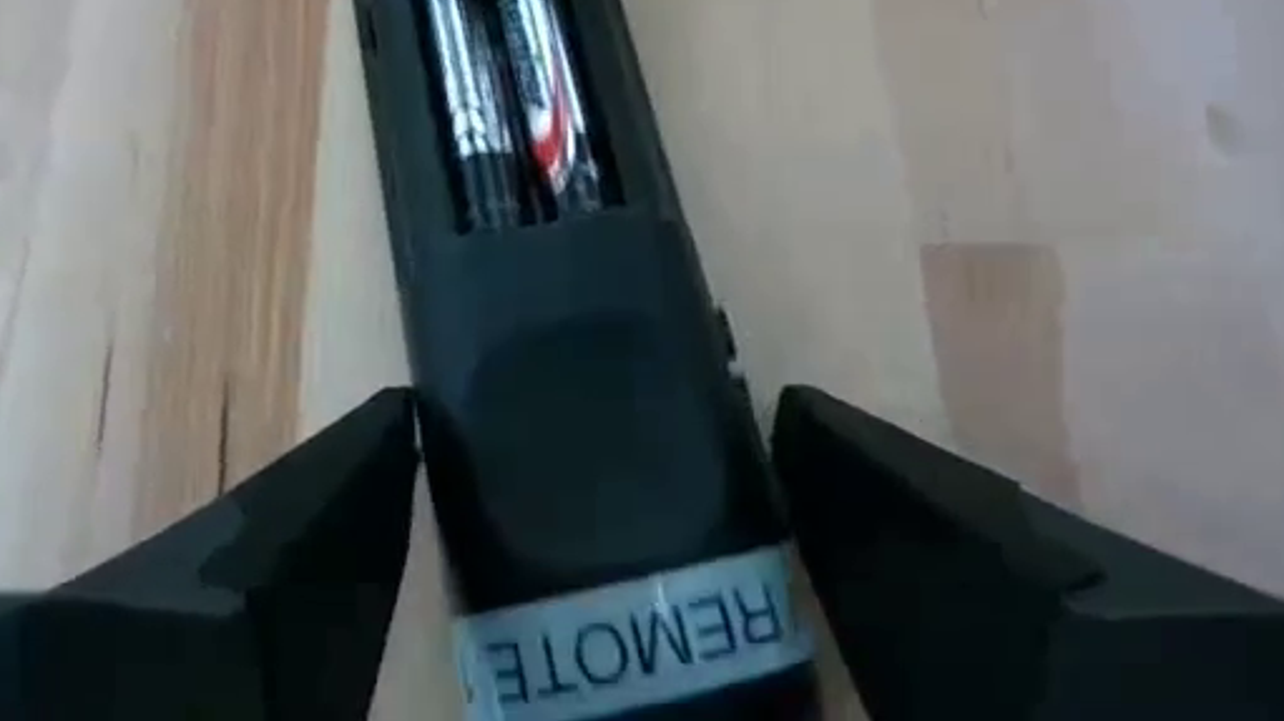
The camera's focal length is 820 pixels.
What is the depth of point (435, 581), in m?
0.107
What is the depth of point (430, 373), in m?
0.095
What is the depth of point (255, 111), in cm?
13.3
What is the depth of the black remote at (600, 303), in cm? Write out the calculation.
True size ~ 3.7 cm
Endpoints: (404, 337), (707, 286)
Size in the image = sqrt((707 - 404)**2 + (337 - 286)**2) = 307 px
Depth = focal length * true size / size in the image = 820 * 3.7 / 307 = 9.9 cm
